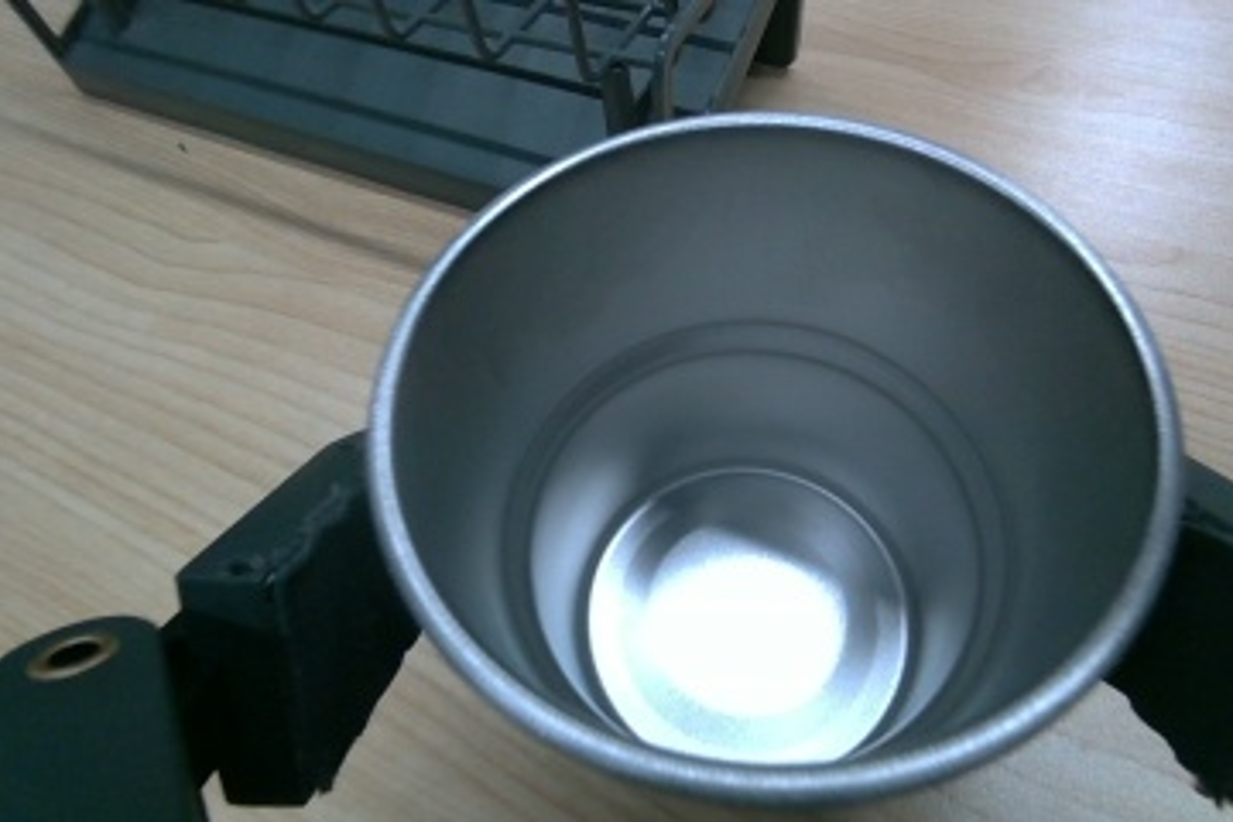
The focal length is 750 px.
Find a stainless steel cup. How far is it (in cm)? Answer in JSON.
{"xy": [649, 498], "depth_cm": 12.1}
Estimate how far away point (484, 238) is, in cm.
7.7
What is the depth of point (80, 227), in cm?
22.2
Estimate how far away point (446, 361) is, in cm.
7.7
